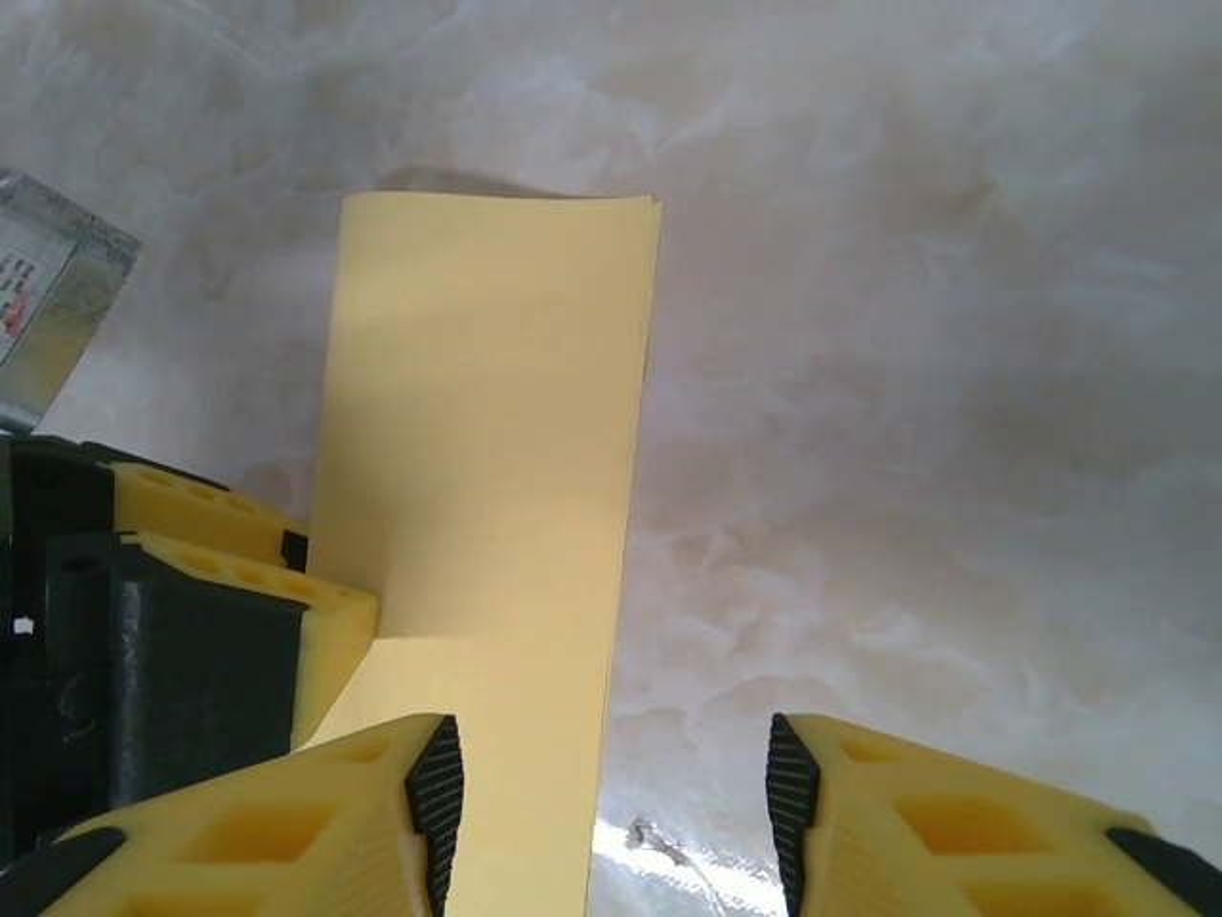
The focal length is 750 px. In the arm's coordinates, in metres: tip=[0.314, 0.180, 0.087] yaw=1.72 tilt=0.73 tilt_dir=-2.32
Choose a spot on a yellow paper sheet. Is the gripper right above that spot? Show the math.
Yellow paper sheet: at (489, 325)
Spot straight below the gripper: (789, 661)
Offset right in the picture ~ -0.078 m
Offset up in the picture ~ 0.084 m
Picture right, in the arm's axes = (cos(yaw), sin(yaw)) = (cos(1.72), sin(1.72)) = (-0.149, 0.989)
Picture up, in the arm's axes = (-sin(yaw), cos(yaw)) = (-0.989, -0.149)
Move = offset right * picture right + offset up * picture up = -0.078 * (-0.149, 0.989) + 0.084 * (-0.989, -0.149) = (-0.071, -0.090) m
Target = tip + move = (0.314, 0.180) + (-0.071, -0.090) = (0.243, 0.090) m
Length of the move = sqrt((-0.071)**2 + (-0.090)**2) = 0.115 m
Lined up (within 0.02 m)? 0.115 >= 0.02, so no
